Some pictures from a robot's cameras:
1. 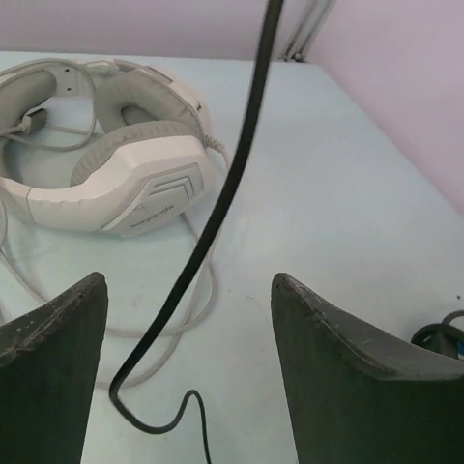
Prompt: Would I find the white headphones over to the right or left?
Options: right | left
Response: left

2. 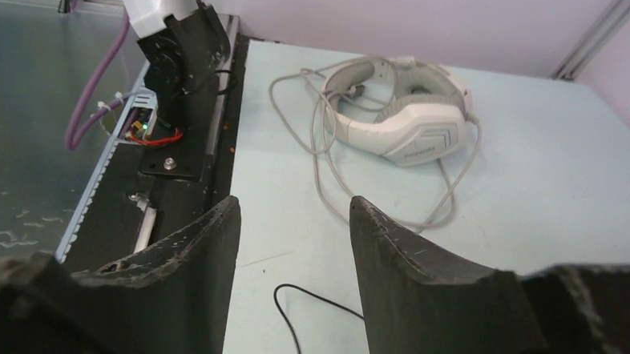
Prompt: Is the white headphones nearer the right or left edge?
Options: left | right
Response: right

